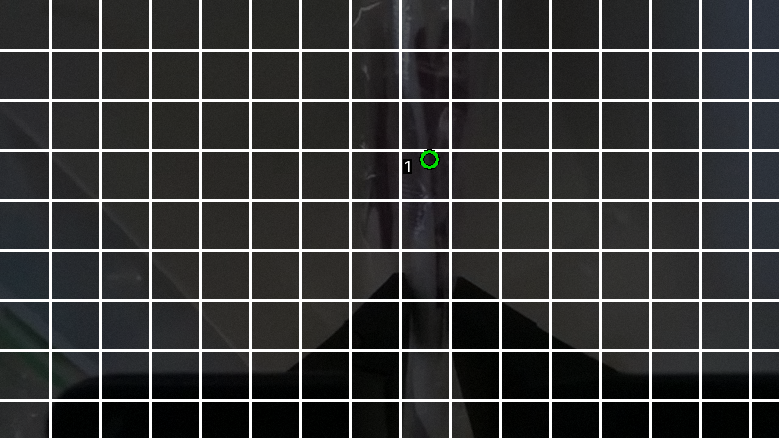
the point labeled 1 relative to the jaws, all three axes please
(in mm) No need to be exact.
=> 2 to the left / 38 up / 6 back
